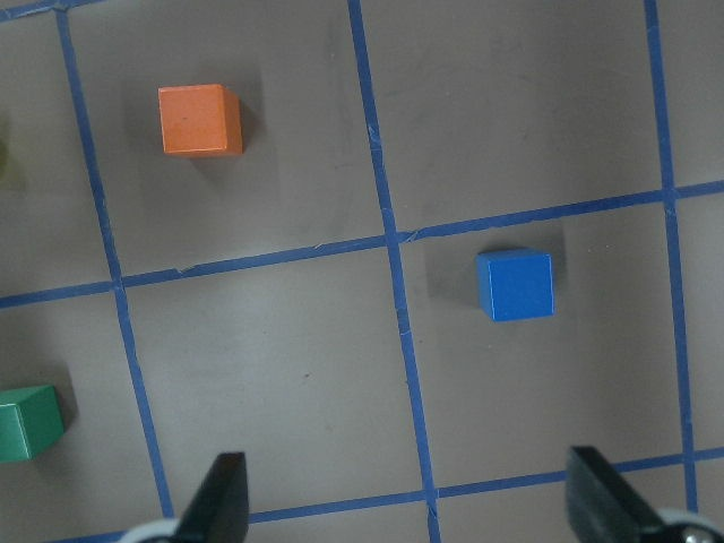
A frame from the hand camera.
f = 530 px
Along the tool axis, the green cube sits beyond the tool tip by 27.2 centimetres.
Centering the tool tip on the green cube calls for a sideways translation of 29.5 centimetres to the left.
